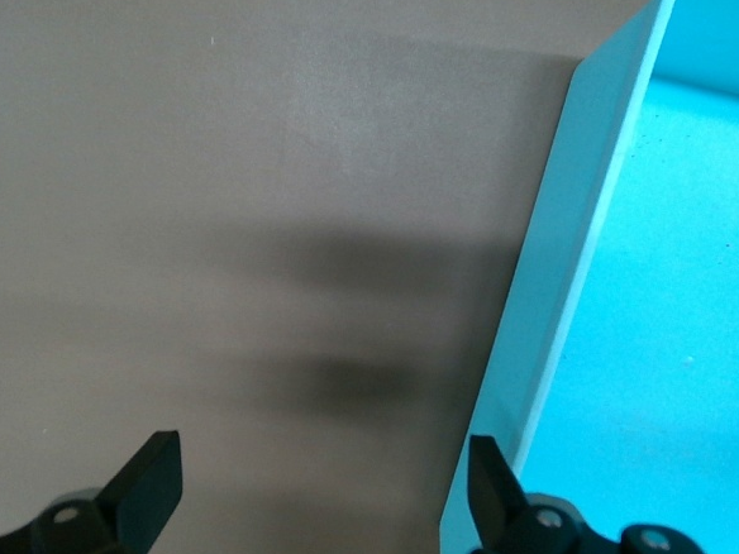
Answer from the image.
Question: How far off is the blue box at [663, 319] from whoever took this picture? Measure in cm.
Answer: Roughly 28.4 cm.

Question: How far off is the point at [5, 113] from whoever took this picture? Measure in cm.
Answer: Roughly 27.2 cm.

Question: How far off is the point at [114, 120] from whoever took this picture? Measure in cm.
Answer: Roughly 27.1 cm.

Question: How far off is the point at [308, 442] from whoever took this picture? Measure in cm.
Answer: Roughly 30.7 cm.

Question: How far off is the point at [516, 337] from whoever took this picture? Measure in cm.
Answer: Roughly 24.2 cm.

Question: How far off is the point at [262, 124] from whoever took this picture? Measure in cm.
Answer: Roughly 27.0 cm.

